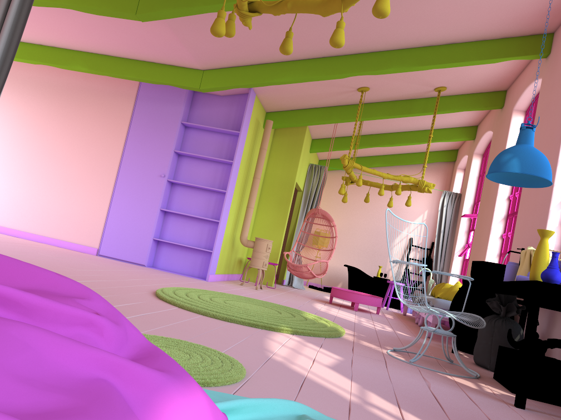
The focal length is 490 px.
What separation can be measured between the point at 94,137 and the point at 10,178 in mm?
1581

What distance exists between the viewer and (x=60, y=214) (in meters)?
7.91

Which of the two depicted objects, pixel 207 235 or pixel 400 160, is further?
pixel 400 160

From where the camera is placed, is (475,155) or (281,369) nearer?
(281,369)

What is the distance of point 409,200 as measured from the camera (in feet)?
26.3

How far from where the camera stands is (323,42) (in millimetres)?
6299

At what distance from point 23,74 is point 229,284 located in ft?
16.3

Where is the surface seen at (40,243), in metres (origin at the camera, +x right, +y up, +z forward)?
(-3.75, -0.53, 7.71)

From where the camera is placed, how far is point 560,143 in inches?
207

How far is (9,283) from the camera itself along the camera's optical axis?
4.16 ft

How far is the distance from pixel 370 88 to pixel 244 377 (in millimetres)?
6430

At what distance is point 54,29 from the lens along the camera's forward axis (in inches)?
262

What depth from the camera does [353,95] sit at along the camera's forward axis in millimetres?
8212

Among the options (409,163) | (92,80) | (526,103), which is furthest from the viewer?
(409,163)

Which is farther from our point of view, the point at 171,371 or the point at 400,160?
the point at 400,160

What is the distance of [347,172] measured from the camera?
316 inches

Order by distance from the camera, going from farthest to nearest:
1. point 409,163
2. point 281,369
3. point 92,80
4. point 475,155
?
point 409,163, point 475,155, point 92,80, point 281,369

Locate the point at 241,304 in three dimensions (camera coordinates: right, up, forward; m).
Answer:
(-0.39, -0.95, 4.92)

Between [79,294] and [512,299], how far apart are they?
4.40 m

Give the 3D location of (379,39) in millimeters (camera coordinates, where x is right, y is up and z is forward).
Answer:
(1252, 2167, 6273)

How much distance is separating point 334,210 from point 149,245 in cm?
617

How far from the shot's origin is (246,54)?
6536 mm

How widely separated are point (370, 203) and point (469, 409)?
10.0 metres
